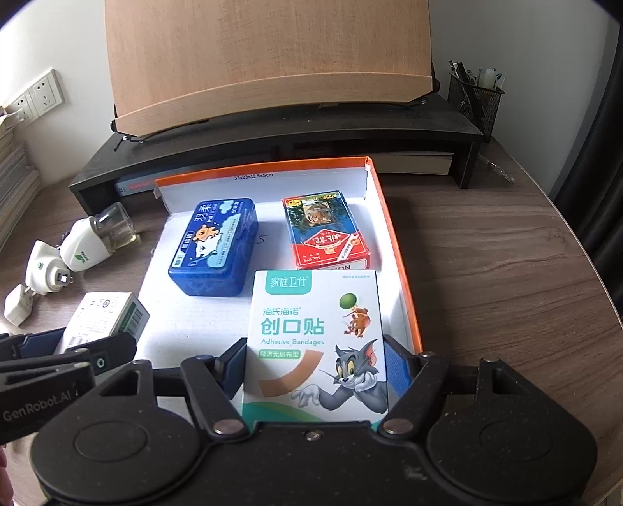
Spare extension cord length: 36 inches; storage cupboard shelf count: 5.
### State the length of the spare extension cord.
The spare extension cord is 36 inches long.

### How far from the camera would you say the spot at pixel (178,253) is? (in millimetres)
223

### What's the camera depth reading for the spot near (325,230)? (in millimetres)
244

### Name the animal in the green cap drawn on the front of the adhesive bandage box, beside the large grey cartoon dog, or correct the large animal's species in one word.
Cat

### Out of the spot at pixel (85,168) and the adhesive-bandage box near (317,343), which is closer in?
adhesive-bandage box near (317,343)

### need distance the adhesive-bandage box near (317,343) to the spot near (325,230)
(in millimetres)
134

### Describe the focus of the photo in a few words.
Mostly sharp and clear

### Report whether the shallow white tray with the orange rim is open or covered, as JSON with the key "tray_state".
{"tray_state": "open"}

